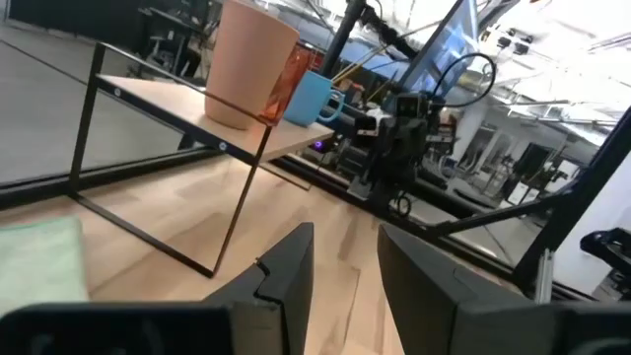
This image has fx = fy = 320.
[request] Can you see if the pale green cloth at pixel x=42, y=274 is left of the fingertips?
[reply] yes
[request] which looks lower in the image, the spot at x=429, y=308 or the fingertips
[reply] the spot at x=429, y=308
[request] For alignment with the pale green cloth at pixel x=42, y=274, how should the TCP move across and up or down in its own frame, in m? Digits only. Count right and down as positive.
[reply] -0.210, 0.086
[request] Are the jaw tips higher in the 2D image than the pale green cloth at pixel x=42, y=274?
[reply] yes
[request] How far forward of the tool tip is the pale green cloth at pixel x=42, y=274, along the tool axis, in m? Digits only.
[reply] 0.095
